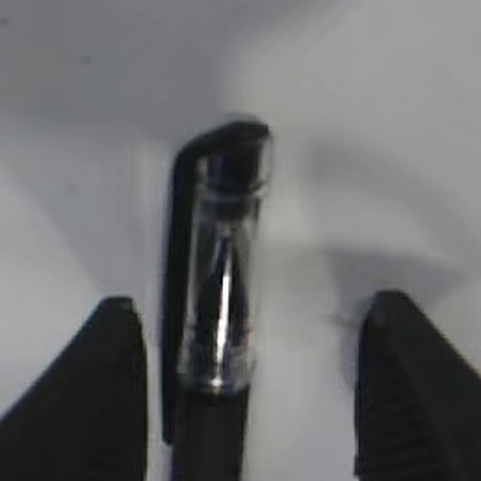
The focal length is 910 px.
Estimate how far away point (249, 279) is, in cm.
12.0
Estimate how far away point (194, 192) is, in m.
0.12
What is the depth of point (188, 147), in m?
0.12
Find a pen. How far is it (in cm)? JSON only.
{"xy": [208, 353], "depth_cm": 12.1}
